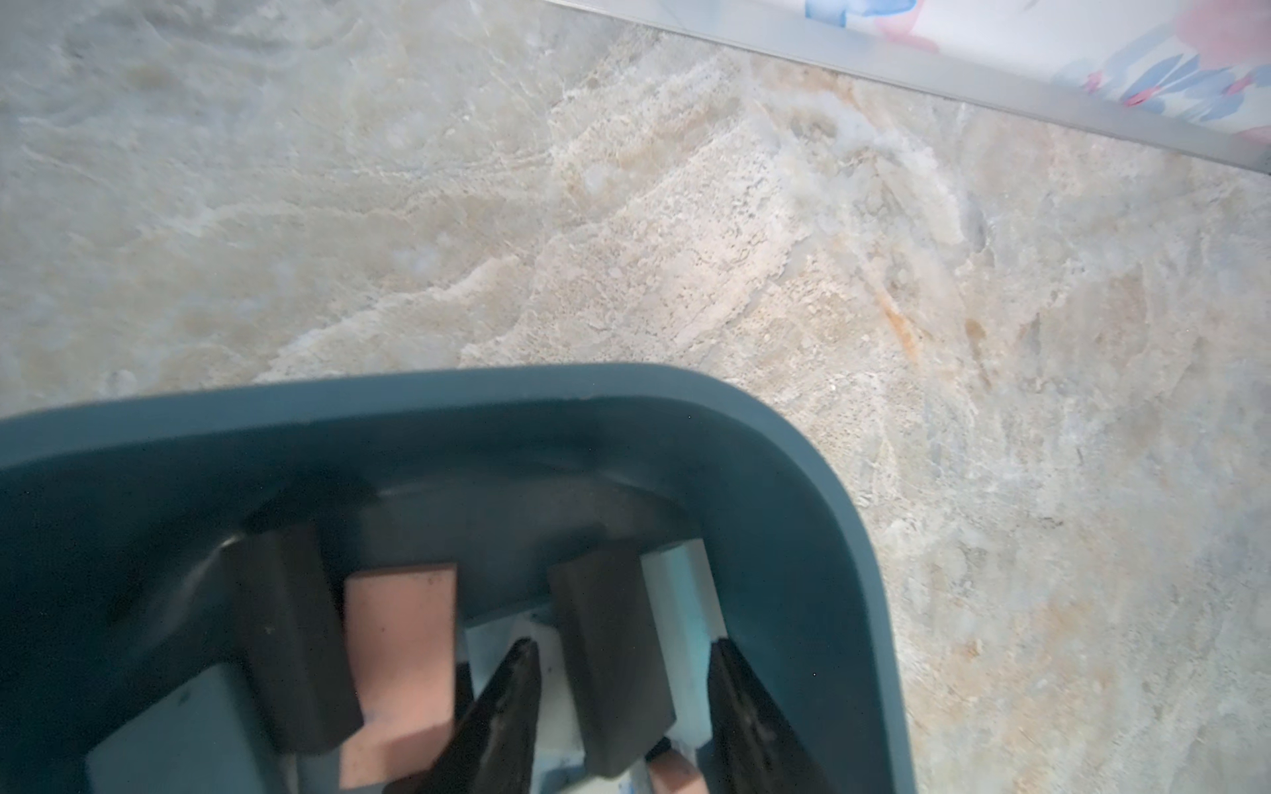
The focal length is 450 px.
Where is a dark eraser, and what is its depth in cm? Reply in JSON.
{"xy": [613, 701], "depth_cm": 10.8}
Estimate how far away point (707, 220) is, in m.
0.160
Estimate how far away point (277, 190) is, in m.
0.120
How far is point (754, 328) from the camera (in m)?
0.161
